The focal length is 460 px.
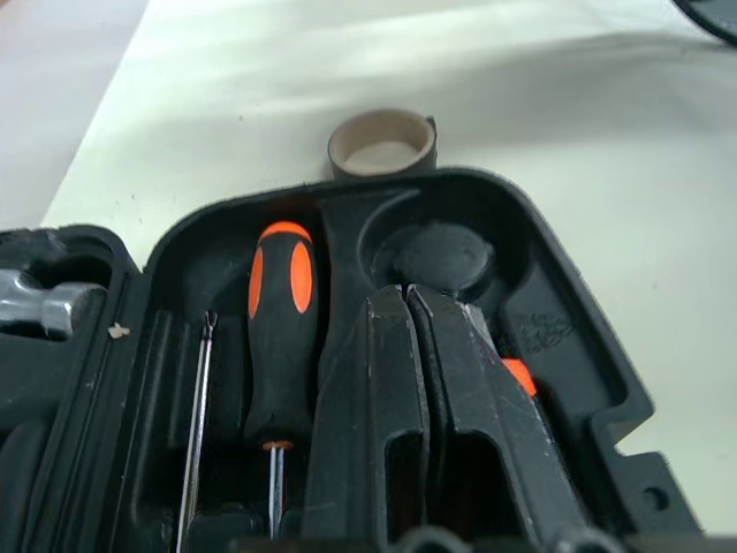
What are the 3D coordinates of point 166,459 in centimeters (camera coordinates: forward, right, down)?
(12.6, -5.6, 5.1)

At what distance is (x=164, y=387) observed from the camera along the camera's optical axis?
13.5 centimetres

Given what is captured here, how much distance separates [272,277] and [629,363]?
0.109 meters

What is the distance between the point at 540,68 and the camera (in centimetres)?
25.0

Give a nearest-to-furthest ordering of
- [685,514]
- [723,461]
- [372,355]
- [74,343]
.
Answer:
[372,355] → [685,514] → [723,461] → [74,343]

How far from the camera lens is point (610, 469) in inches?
4.09

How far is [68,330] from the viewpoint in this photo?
153mm

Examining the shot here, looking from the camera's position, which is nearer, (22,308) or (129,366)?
(129,366)

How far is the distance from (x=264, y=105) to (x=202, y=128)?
0.037 metres

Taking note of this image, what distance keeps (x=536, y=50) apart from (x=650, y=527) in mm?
253

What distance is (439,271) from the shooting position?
0.154m

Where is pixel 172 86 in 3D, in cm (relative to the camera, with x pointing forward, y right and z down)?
(28.0, -12.1, -11.9)

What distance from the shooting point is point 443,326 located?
0.242 ft

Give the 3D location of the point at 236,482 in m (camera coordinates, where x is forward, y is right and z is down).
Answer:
(0.121, -0.035, 0.055)

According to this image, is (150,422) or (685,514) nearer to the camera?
(685,514)

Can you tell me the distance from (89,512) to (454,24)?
31.2cm

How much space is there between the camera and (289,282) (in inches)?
5.97

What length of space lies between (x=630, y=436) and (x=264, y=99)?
23.8 cm

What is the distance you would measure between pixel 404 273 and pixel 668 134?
0.150 metres

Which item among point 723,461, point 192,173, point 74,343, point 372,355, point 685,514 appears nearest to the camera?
point 372,355

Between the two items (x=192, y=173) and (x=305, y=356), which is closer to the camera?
(x=305, y=356)

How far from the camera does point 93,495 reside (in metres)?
0.113

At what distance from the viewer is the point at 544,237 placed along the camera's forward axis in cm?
14.8
